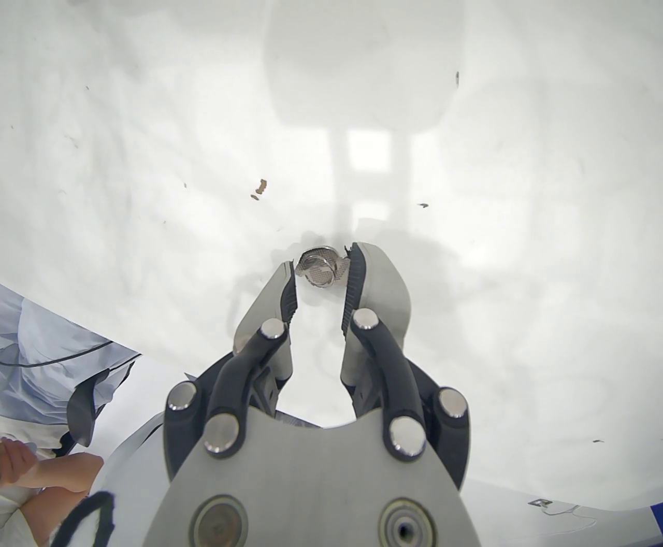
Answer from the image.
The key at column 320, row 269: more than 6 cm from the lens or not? yes
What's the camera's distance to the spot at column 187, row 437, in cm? It's 6.2 cm away.
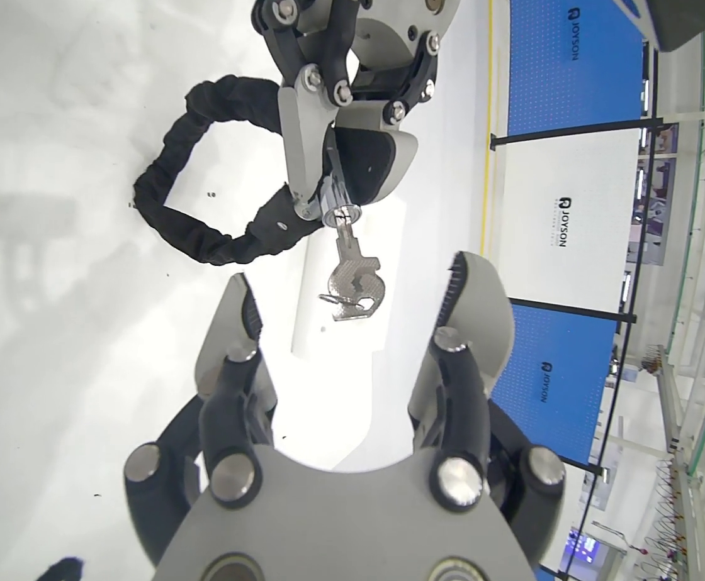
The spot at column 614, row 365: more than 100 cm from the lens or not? yes
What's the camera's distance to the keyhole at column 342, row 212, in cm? It's 13.7 cm away.
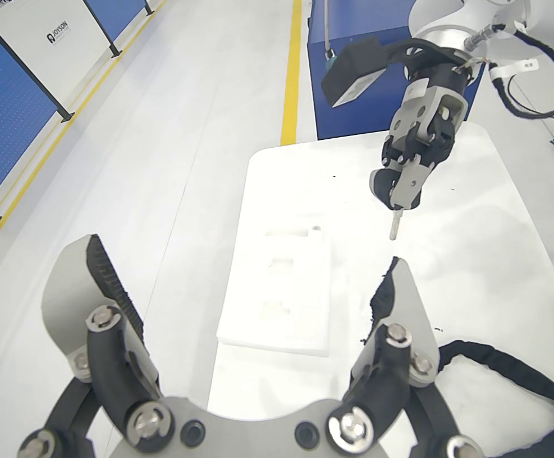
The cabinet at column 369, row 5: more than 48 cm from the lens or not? yes
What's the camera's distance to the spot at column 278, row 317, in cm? It's 48.3 cm away.
